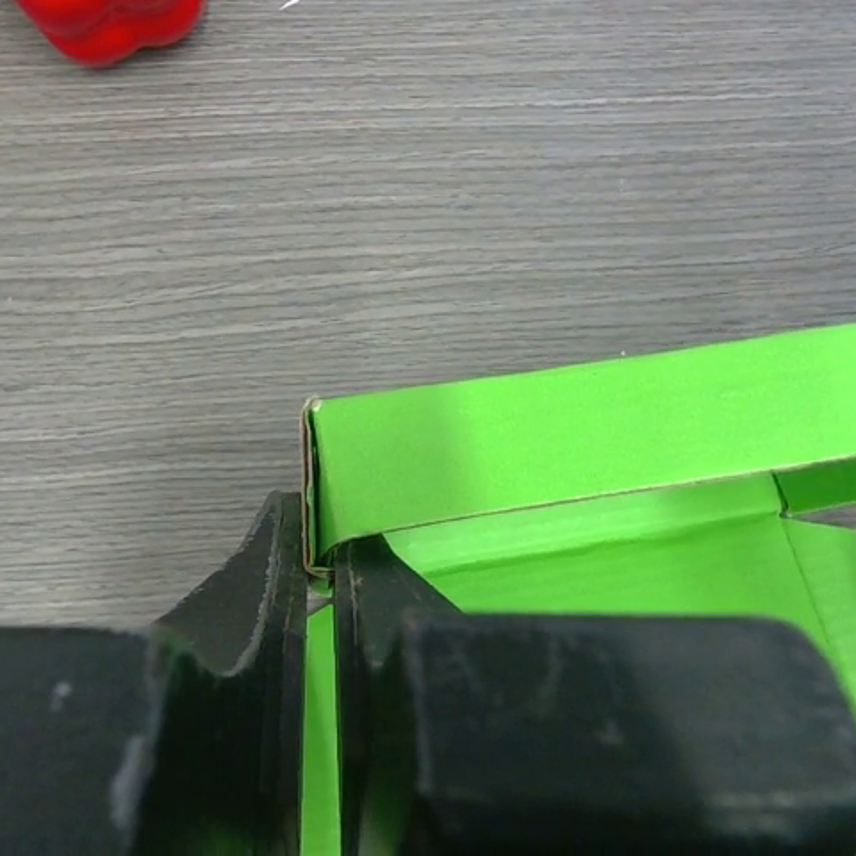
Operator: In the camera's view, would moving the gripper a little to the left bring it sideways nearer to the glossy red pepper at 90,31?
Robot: yes
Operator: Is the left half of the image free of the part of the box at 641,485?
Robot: yes
